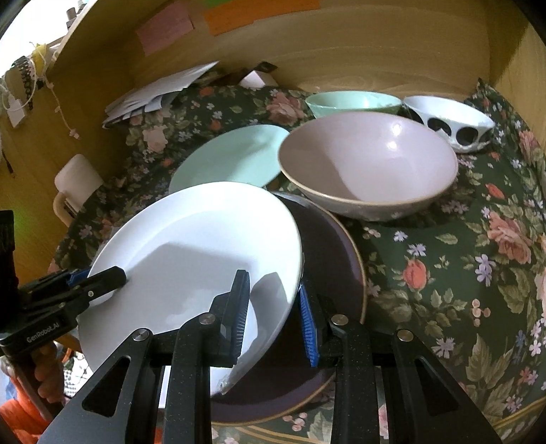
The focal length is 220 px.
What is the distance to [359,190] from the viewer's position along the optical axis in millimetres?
192

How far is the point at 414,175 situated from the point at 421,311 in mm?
126

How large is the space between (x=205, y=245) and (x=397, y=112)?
10.69 inches

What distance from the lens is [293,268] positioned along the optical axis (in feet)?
0.338

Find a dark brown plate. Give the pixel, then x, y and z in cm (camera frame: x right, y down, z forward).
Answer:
(329, 273), at (3.4, 3.1, 12.7)

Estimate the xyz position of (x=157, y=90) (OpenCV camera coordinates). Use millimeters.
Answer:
(-182, -211, 269)

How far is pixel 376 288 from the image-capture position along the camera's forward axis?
12.9 centimetres

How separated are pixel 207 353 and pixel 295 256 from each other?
0.202 feet

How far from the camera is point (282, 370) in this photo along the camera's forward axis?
10.1cm

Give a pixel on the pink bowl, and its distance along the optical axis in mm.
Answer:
(368, 159), 209 mm

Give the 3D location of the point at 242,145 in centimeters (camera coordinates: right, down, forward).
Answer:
(-4.7, -11.7, 32.2)

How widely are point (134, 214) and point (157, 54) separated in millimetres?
359

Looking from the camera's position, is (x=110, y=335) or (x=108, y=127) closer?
(x=110, y=335)

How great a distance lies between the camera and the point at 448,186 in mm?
104

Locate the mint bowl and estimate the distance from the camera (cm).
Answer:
(350, 101), 31.1 cm

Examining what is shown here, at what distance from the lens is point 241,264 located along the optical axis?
13.3 centimetres

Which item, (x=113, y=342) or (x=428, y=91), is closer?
(x=113, y=342)

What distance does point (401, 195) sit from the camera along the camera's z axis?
0.560ft

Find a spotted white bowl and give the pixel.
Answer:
[450, 122]

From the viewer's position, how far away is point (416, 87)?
0.886ft

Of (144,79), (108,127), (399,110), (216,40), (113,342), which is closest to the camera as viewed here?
(113,342)
